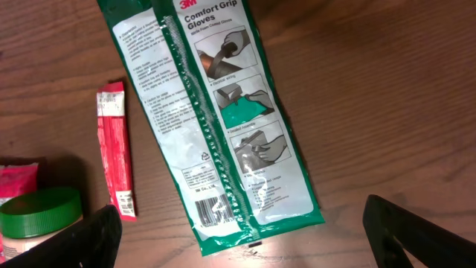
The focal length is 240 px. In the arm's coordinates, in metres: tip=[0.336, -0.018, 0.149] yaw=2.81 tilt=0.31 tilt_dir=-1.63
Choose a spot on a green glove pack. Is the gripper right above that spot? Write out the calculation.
Green glove pack: pixel (187, 42)
Going straight down, the gripper lands at: (248, 149)
Offset right in the image ~ -0.058 m
Offset up in the image ~ 0.102 m
Image right, in the arm's axes = (cos(yaw), sin(yaw)) = (cos(2.81), sin(2.81)) = (-0.946, 0.326)
Image up, in the arm's axes = (-sin(yaw), cos(yaw)) = (-0.326, -0.946)
Move = offset right * image right + offset up * image up = -0.058 * (-0.946, 0.326) + 0.102 * (-0.326, -0.946) = (0.022, -0.115) m
Goal = tip + move = (0.336, -0.018) + (0.022, -0.115) = (0.358, -0.133) m
Length of the move = sqrt(0.022**2 + (-0.115)**2) = 0.117 m
Lined up (within 0.02 m)? 0.117 >= 0.02, so no
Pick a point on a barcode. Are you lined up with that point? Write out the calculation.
Barcode: pixel (213, 208)
Going straight down, the gripper lands at: (248, 149)
Offset right in the image ~ -0.037 m
Offset up in the image ~ -0.066 m
Image right, in the arm's axes = (cos(yaw), sin(yaw)) = (cos(2.81), sin(2.81)) = (-0.946, 0.326)
Image up, in the arm's axes = (-sin(yaw), cos(yaw)) = (-0.326, -0.946)
Move = offset right * image right + offset up * image up = -0.037 * (-0.946, 0.326) + (-0.066) * (-0.326, -0.946) = (0.057, 0.050) m
Goal = tip + move = (0.336, -0.018) + (0.057, 0.050) = (0.393, 0.032) m
Length of the move = sqrt(0.057**2 + 0.050**2) = 0.076 m
Lined up (within 0.02 m)? 0.076 >= 0.02, so no
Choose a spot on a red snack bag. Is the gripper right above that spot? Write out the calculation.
Red snack bag: pixel (111, 96)
Going straight down, the gripper lands at: (248, 149)
Offset right in the image ~ -0.140 m
Offset up in the image ~ 0.051 m
Image right, in the arm's axes = (cos(yaw), sin(yaw)) = (cos(2.81), sin(2.81)) = (-0.946, 0.326)
Image up, in the arm's axes = (-sin(yaw), cos(yaw)) = (-0.326, -0.946)
Move = offset right * image right + offset up * image up = -0.140 * (-0.946, 0.326) + 0.051 * (-0.326, -0.946) = (0.116, -0.094) m
Goal = tip + move = (0.336, -0.018) + (0.116, -0.094) = (0.452, -0.112) m
Length of the move = sqrt(0.116**2 + (-0.094)**2) = 0.149 m
Lined up (within 0.02 m)? 0.149 >= 0.02, so no
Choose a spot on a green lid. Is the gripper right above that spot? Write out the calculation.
Green lid: pixel (37, 213)
Going straight down, the gripper lands at: (248, 149)
Offset right in the image ~ -0.198 m
Offset up in the image ~ -0.059 m
Image right, in the arm's axes = (cos(yaw), sin(yaw)) = (cos(2.81), sin(2.81)) = (-0.946, 0.326)
Image up, in the arm's axes = (-sin(yaw), cos(yaw)) = (-0.326, -0.946)
Move = offset right * image right + offset up * image up = -0.198 * (-0.946, 0.326) + (-0.059) * (-0.326, -0.946) = (0.207, -0.009) m
Goal = tip + move = (0.336, -0.018) + (0.207, -0.009) = (0.543, -0.027) m
Length of the move = sqrt(0.207**2 + (-0.009)**2) = 0.207 m
Lined up (within 0.02 m)? 0.207 >= 0.02, so no
